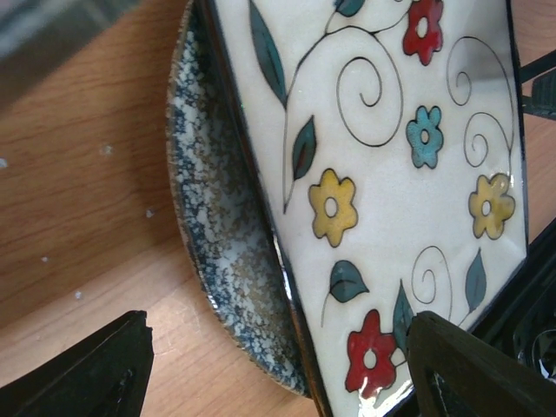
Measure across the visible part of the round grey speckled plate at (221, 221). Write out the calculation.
Real size ≈ 12.1 cm
Edges: (172, 68), (271, 376)
Size in pixels = sqrt((271 - 172)^2 + (376 - 68)^2) = 324 px
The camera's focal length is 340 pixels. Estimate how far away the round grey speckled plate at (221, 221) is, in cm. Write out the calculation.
Depth = focal length * real size / size in pixels = 340 * 12.1 / 324 = 12.7 cm
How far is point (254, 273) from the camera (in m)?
0.146
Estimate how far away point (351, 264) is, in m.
0.161
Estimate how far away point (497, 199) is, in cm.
23.6
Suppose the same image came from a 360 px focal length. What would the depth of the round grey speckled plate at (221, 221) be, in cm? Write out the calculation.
Depth = focal length * real size / size in pixels = 360 * 12.1 / 324 = 13.4 cm
